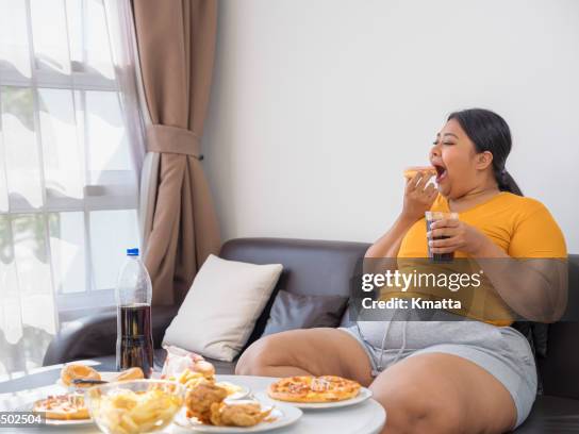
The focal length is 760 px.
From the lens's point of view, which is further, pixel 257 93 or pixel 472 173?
pixel 257 93

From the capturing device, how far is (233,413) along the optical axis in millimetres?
1315

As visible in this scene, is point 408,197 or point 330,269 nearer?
point 408,197

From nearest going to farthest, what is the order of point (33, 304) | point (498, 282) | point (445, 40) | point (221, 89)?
1. point (498, 282)
2. point (445, 40)
3. point (33, 304)
4. point (221, 89)

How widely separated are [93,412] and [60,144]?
233 cm

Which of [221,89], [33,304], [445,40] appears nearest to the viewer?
[445,40]

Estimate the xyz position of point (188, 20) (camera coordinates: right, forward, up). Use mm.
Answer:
(-481, 3630, 940)

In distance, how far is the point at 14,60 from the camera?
3.22 m

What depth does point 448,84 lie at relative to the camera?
108 inches

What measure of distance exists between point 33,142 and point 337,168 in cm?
131

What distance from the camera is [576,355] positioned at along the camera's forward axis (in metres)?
2.14

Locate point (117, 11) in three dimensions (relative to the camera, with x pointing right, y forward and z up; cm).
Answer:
(-80, 352, 96)

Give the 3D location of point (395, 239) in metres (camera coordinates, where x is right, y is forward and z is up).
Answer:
(0.34, 2.42, -0.07)

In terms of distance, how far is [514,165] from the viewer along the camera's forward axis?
257cm

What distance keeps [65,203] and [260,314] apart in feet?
3.51

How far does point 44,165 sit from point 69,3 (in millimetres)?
743

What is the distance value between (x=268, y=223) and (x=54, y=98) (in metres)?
1.11

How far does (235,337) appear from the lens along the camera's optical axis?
289cm

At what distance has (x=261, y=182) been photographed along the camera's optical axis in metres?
3.58

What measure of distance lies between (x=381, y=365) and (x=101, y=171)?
190cm

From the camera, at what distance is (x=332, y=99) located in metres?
3.20

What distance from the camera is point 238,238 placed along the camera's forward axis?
343 cm
